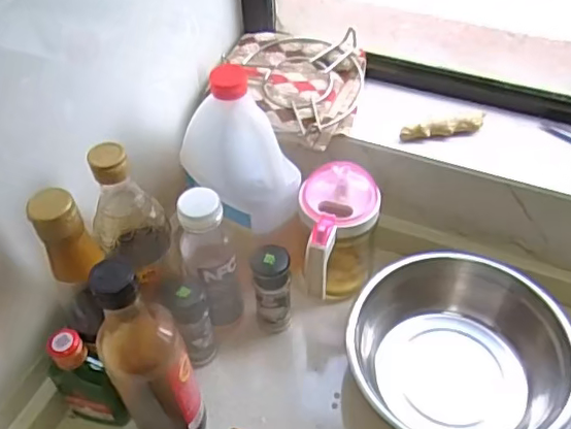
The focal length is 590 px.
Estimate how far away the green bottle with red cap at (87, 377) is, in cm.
55.1
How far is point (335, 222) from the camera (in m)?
0.607
